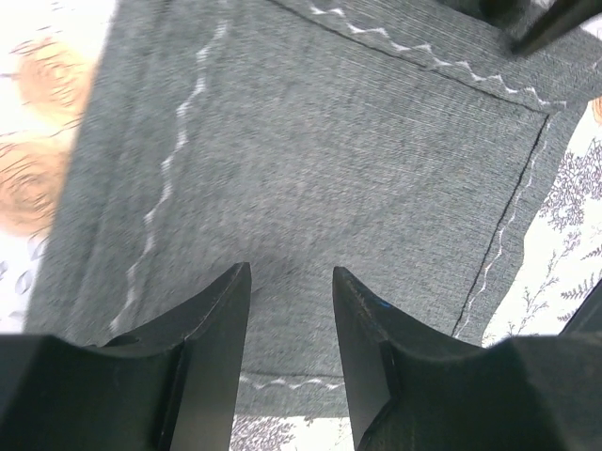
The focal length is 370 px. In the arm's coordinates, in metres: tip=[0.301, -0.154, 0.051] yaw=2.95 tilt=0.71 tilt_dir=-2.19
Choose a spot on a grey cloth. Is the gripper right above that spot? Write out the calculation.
Grey cloth: pixel (297, 138)
Spot straight below the gripper: (269, 251)
Offset right in the image ≈ 0.014 m
Offset up in the image ≈ 0.053 m
Image right, in the arm's axes = (cos(yaw), sin(yaw)) = (cos(2.95), sin(2.95)) = (-0.982, 0.190)
Image up, in the arm's axes = (-sin(yaw), cos(yaw)) = (-0.190, -0.982)
Move = offset right * image right + offset up * image up = 0.014 * (-0.982, 0.190) + 0.053 * (-0.190, -0.982) = (-0.024, -0.049) m
Goal = tip + move = (0.301, -0.154) + (-0.024, -0.049) = (0.277, -0.203) m
Length of the move = sqrt((-0.024)^2 + (-0.049)^2) = 0.055 m
Lined up (within 0.02 m)? 0.055 >= 0.02, so no
